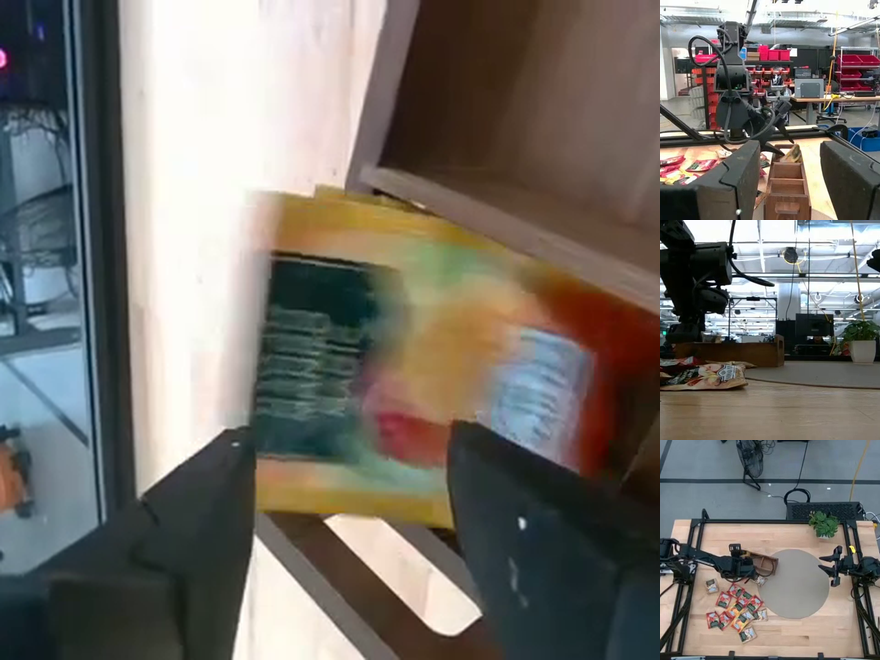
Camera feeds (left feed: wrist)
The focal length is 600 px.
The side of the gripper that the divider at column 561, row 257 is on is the right.
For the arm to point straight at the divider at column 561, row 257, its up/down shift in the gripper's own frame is 3.7 cm up.
